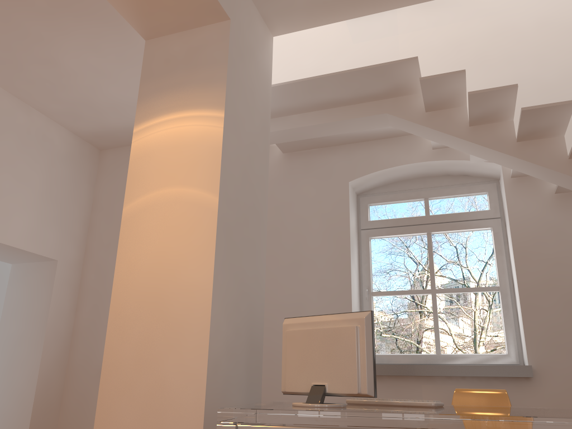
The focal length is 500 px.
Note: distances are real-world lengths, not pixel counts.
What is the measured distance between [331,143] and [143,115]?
6.84 feet

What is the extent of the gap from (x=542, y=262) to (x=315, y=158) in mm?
2150

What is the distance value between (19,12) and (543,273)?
438 centimetres

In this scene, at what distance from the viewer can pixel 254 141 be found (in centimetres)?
327

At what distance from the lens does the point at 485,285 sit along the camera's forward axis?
19.2ft

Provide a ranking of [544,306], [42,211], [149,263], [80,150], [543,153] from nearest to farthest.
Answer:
[149,263], [543,153], [544,306], [42,211], [80,150]

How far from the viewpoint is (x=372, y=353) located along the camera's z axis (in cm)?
220

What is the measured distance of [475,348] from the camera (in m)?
5.69

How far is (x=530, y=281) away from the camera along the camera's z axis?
12.5 feet

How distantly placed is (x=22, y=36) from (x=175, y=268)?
8.40ft

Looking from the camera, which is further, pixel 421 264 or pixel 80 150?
pixel 421 264

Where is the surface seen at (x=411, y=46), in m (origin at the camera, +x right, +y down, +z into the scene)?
(1.22, -1.63, 4.81)

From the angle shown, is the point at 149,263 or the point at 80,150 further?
the point at 80,150

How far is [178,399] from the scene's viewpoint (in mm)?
2419

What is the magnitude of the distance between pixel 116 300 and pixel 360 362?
1382 millimetres

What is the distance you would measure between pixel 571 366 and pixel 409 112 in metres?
2.18

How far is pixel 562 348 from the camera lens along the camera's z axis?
3.59 meters

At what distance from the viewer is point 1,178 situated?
4505 mm

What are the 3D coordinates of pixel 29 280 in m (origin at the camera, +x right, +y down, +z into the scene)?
(-2.63, 0.68, 5.08)

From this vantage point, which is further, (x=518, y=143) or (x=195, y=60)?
(x=518, y=143)

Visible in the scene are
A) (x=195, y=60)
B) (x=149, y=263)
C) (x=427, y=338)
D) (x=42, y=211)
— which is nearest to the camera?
(x=149, y=263)

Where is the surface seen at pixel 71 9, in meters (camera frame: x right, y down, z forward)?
(-1.56, -1.49, 3.61)

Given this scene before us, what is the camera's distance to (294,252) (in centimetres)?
455
